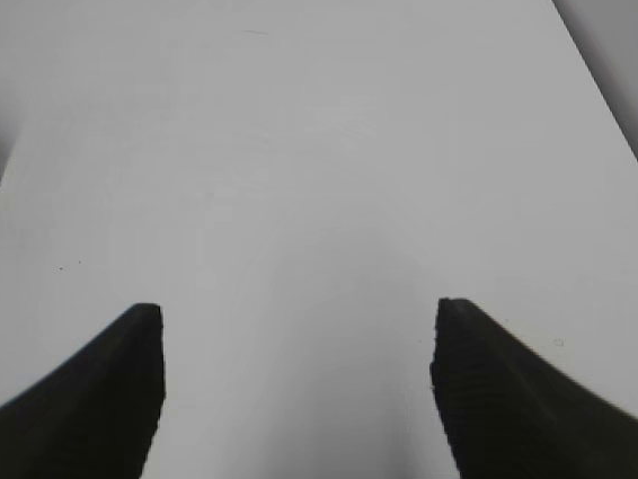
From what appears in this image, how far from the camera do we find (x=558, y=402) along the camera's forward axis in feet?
0.265

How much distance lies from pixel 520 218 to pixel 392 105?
0.514 ft

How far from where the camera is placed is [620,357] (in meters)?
0.370

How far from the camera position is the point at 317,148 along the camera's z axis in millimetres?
475

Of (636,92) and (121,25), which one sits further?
(121,25)

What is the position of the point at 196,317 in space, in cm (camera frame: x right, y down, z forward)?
(-8.4, 5.4, 38.1)

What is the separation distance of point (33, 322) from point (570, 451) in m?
0.382

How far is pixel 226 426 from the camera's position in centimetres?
33.9

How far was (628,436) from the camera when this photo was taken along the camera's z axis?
7.3cm

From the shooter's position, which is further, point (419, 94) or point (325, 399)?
point (419, 94)

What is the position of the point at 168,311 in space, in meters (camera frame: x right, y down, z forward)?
(-0.104, 0.050, 0.383)

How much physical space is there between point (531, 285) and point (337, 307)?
0.456 feet

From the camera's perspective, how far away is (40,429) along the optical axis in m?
0.073

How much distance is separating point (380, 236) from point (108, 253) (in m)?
0.204

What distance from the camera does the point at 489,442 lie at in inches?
3.72

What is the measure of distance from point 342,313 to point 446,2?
0.395 meters

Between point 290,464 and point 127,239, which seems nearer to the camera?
point 290,464

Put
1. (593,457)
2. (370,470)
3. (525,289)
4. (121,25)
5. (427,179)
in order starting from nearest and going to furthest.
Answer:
(593,457) → (370,470) → (525,289) → (427,179) → (121,25)

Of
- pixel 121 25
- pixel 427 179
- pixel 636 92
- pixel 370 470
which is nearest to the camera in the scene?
pixel 370 470

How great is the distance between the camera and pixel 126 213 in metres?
0.432

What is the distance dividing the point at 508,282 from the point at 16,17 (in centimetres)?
55.6

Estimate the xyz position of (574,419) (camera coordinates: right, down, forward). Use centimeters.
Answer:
(3.4, 2.4, 7.7)

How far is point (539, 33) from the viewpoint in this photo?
0.571m
